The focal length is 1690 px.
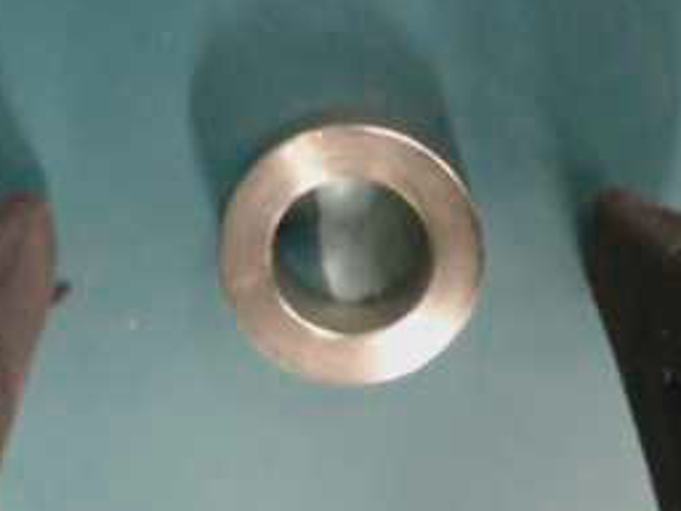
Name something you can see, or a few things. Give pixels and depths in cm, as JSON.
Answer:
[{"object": "washer", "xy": [355, 254], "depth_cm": 15.3}]

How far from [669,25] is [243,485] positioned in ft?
0.18

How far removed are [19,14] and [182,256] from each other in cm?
2.6

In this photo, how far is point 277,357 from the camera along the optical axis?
16.2 cm

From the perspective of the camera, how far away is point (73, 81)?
0.14 m

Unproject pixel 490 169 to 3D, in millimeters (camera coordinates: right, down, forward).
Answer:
(13, -7, 147)

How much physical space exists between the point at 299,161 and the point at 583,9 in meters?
0.03

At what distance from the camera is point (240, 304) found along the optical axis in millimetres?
163

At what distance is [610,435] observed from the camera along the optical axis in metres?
0.15

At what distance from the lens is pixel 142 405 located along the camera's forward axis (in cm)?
15.4

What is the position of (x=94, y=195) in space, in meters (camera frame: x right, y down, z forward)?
(-0.021, -0.005, 0.147)

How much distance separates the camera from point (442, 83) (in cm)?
14.4

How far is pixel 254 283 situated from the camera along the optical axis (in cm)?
16.3

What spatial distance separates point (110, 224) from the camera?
0.15m
